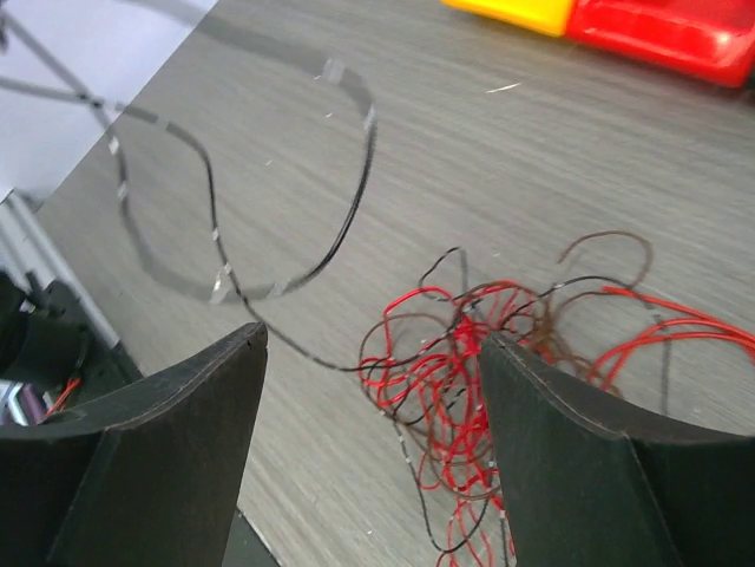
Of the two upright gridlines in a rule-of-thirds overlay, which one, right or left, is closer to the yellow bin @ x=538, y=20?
right
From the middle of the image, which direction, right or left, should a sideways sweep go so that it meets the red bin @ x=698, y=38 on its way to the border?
right
